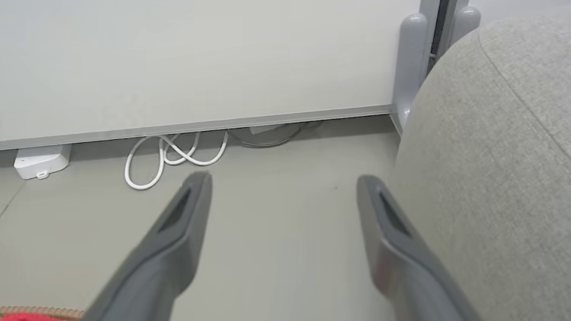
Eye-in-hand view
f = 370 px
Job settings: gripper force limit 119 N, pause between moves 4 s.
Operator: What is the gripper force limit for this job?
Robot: 119 N
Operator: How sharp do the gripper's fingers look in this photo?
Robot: The gripper's fingers look blurry and out of focus.
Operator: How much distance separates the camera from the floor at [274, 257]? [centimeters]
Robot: 54
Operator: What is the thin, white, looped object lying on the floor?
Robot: A white cable
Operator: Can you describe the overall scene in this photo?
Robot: Two grey gripper fingers reach over a plain greyish floor toward a white panel. A white cable and a white plastic device lie near the bottom of the panel, and a large rounded, light grey object fills the right side. A bit of something red shows in the lower left corner.
